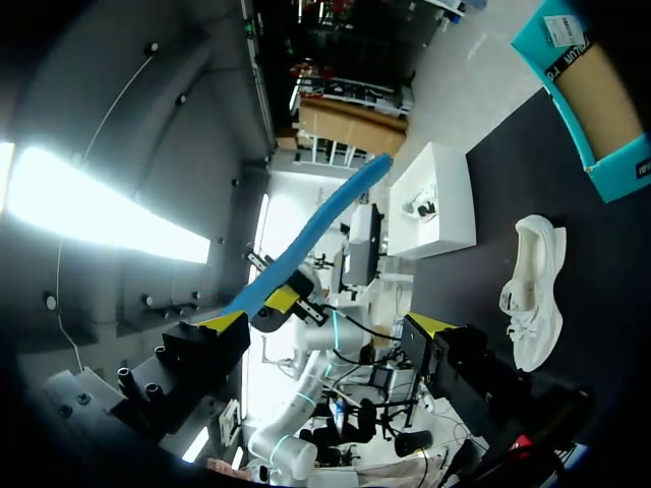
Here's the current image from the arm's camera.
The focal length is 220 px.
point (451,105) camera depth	1.679 m.
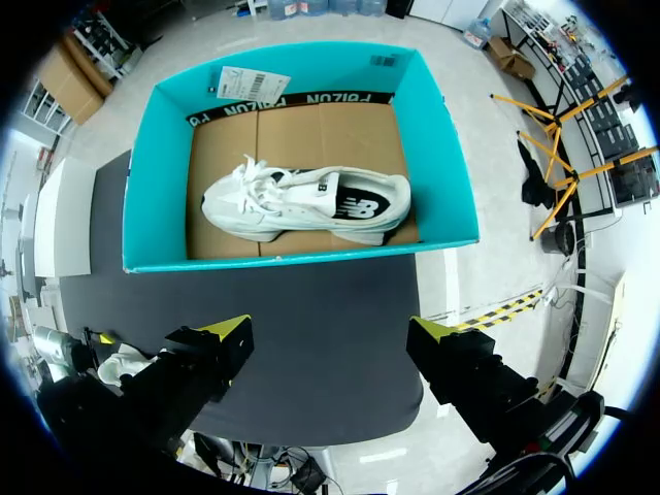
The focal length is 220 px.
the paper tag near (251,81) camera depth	0.256 m.
